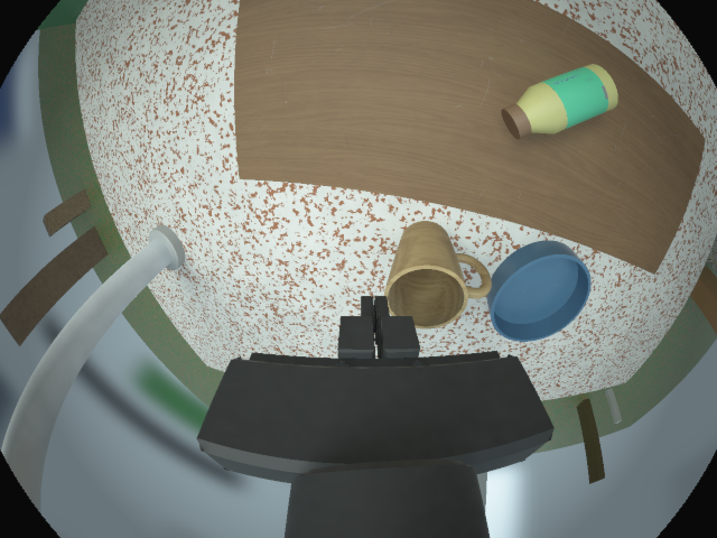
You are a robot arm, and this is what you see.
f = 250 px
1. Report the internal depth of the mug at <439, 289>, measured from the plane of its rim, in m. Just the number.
0.092
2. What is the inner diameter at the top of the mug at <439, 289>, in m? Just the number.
0.064
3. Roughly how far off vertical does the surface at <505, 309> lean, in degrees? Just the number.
90
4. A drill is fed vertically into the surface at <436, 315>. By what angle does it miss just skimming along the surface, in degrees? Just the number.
3
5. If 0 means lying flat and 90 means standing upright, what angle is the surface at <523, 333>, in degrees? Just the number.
88
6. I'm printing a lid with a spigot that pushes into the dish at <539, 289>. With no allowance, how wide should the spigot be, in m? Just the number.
0.136
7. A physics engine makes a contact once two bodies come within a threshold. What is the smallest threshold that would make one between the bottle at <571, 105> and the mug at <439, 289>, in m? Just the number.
0.118
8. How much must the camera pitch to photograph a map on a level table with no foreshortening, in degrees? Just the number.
38
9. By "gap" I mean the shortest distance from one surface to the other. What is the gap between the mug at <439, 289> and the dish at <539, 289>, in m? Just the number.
0.036
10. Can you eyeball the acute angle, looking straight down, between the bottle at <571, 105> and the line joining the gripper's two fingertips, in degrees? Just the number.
36
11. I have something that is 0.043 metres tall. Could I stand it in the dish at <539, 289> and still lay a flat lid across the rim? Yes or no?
No
